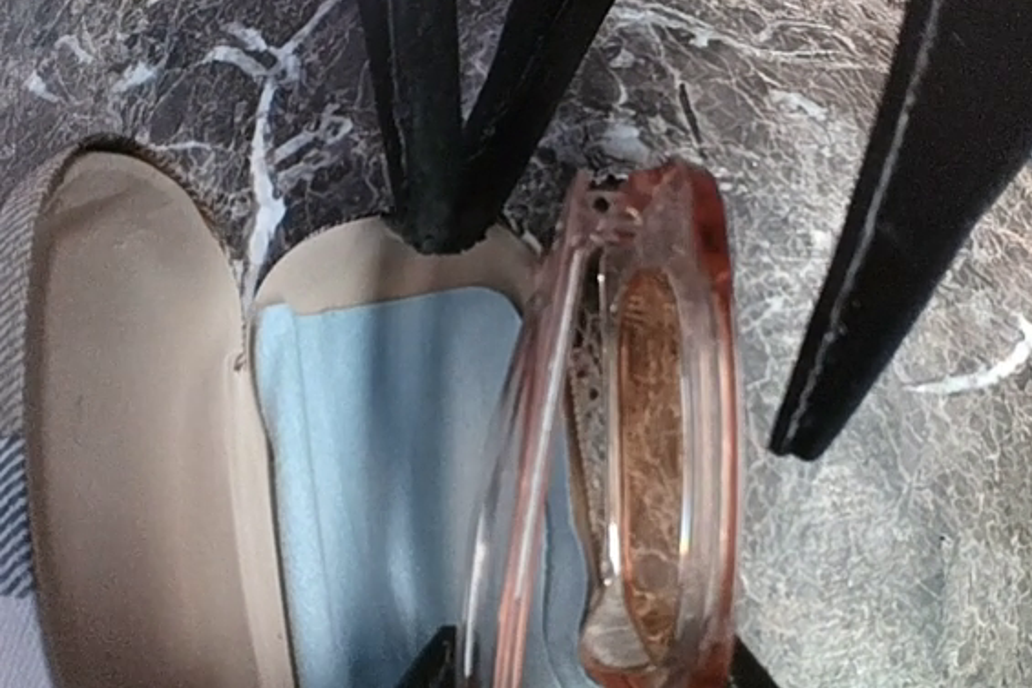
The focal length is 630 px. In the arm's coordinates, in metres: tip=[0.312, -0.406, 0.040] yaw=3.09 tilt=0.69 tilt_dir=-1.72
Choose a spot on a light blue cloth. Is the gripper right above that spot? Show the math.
Light blue cloth: at (379, 393)
Going straight down, the gripper lands at: (583, 650)
Error right in the image: about -0.037 m
Error up in the image: about 0.045 m
Image right, in the arm's axes = (cos(yaw), sin(yaw)) = (cos(3.09), sin(3.09)) = (-0.999, 0.052)
Image up, in the arm's axes = (-sin(yaw), cos(yaw)) = (-0.052, -0.999)
Move = error right * image right + error up * image up = -0.037 * (-0.999, 0.052) + 0.045 * (-0.052, -0.999) = (0.035, -0.047) m
Goal = tip + move = (0.312, -0.406) + (0.035, -0.047) = (0.347, -0.453) m
Length of the move = sqrt(0.035^2 + (-0.047)^2) = 0.059 m
Lined up (within 0.02 m)? 0.059 >= 0.02, so no
